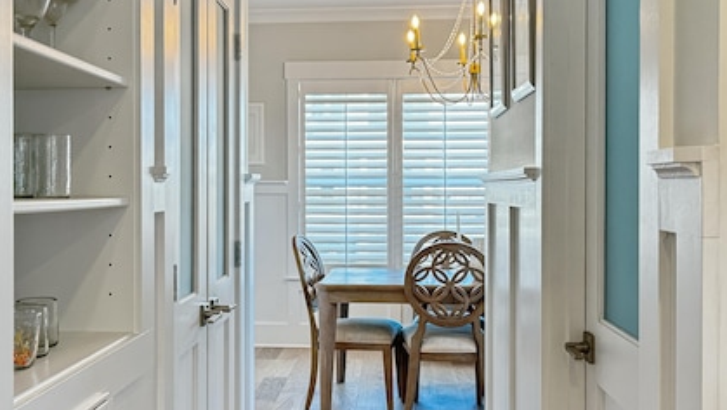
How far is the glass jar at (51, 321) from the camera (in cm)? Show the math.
Endpoints: (21, 297), (57, 345)
True span ~ 10.9 cm
Apparent span = sqrt((57 - 21)**2 + (345 - 297)**2) = 60 px
Focal length ~ 880 px
Distance from the camera = focal length * true span / apparent span = 880 * 10.9 / 60 = 159.9 cm
